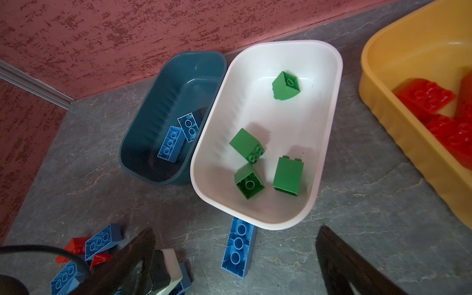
Which half of the photo, left or right, would you crop off to keep the part of the yellow-orange container at (423, 46)?
left
Drag the yellow-orange container at (423, 46) horizontally toward the nearest side edge of the frame. Which of its sides is at the front, left or right?
right
